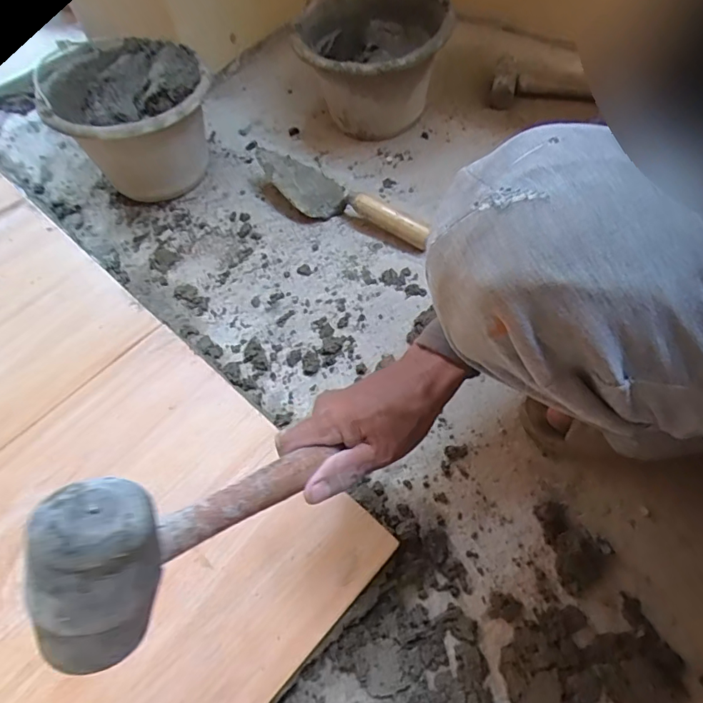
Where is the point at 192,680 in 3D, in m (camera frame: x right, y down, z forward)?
(-0.136, 0.282, 0.416)

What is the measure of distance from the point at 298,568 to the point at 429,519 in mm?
138

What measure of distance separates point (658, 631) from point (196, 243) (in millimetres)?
740

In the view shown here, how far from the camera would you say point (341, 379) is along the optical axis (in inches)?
23.49

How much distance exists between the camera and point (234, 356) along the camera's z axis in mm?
633

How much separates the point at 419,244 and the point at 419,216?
68mm

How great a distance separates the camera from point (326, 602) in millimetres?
440

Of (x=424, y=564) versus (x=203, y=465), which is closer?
(x=424, y=564)

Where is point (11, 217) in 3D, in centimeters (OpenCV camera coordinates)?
(-55.3, -21.8, 78.9)

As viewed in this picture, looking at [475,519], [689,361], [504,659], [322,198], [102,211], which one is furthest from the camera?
[102,211]

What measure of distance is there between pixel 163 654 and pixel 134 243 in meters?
0.591

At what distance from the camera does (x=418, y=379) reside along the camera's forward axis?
37.5 centimetres

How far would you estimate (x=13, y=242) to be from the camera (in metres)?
0.759

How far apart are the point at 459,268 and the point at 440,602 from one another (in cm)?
36.4

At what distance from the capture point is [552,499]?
1.622ft

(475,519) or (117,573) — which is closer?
(117,573)

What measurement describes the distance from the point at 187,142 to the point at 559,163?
68.8 cm

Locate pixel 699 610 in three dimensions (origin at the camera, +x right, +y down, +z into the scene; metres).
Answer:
(0.316, 0.235, 0.441)

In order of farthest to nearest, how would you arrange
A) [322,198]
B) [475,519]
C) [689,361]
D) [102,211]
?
[102,211] → [322,198] → [475,519] → [689,361]

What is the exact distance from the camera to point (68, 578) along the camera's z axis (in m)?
0.207

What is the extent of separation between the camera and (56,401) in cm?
59.5

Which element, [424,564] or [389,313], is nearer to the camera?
[424,564]

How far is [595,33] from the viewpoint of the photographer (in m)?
0.697
